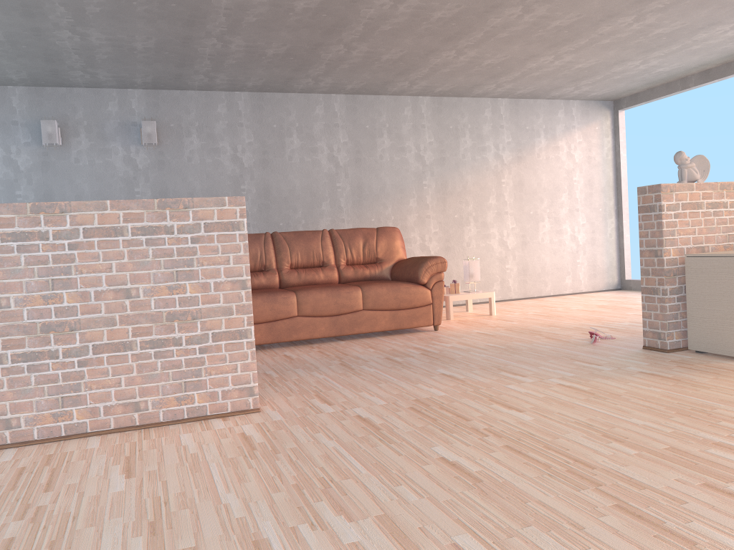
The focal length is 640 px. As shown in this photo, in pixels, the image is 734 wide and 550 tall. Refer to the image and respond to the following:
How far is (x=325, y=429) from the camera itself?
2752 mm

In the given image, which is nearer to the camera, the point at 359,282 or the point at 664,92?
the point at 359,282

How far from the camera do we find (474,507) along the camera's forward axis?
1.86 m

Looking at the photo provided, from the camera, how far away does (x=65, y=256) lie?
2.81 m

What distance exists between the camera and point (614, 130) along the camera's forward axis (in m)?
8.29

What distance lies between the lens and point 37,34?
15.3 feet

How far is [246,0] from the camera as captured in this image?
4.25 metres

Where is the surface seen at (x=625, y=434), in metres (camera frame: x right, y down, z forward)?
(0.99, 0.61, 2.44)

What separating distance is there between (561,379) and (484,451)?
1240mm

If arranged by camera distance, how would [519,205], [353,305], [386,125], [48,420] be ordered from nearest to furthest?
1. [48,420]
2. [353,305]
3. [386,125]
4. [519,205]

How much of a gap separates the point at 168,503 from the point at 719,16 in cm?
549

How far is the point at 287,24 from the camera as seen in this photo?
15.6 feet

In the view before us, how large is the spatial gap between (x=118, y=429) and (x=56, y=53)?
11.7 feet

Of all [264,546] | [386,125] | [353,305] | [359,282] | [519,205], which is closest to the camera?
[264,546]

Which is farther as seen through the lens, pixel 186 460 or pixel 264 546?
pixel 186 460

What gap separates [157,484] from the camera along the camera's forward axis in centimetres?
220

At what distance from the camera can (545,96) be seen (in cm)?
775

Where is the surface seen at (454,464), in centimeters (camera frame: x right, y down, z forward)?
(31, 66, 222)

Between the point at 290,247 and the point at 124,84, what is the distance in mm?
2284

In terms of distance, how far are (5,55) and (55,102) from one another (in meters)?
1.00

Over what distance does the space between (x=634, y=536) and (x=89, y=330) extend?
7.61ft

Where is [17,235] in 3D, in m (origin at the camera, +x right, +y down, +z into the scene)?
(-1.51, -0.17, 2.74)
